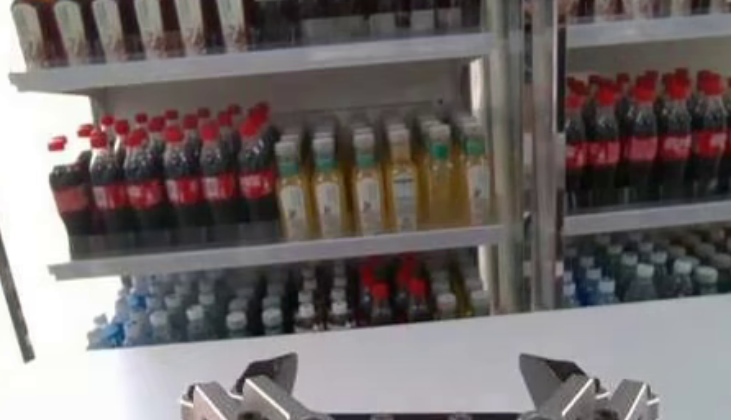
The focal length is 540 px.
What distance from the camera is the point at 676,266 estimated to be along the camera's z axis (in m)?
1.101

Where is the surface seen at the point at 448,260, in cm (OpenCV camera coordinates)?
(20.0, 12.1, 128.9)

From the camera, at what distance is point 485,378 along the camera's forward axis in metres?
0.451

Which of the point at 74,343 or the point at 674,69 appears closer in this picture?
the point at 674,69

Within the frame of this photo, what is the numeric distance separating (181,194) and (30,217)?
940 millimetres

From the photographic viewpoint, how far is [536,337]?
1.656 ft

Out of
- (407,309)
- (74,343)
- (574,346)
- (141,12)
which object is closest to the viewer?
(574,346)

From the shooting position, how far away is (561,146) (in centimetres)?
92.6

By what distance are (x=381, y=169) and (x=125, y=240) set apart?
0.523 metres

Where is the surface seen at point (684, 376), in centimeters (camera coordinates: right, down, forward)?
(26.2, 13.6, 42.5)

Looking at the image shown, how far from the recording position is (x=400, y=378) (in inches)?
18.21

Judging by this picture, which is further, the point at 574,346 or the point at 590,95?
the point at 590,95

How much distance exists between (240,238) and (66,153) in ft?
1.228

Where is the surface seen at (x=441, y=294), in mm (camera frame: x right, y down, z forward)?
(163, 180, 1137)

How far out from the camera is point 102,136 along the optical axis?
1072mm

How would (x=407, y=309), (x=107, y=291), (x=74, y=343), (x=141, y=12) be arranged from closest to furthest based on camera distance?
(x=141, y=12), (x=407, y=309), (x=107, y=291), (x=74, y=343)

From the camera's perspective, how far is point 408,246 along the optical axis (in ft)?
3.458

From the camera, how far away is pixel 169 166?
3.398 feet

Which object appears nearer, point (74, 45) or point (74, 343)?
point (74, 45)

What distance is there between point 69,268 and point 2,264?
121 mm

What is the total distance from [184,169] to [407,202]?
16.99 inches

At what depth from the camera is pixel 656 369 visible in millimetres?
439

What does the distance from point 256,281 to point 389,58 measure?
0.614m
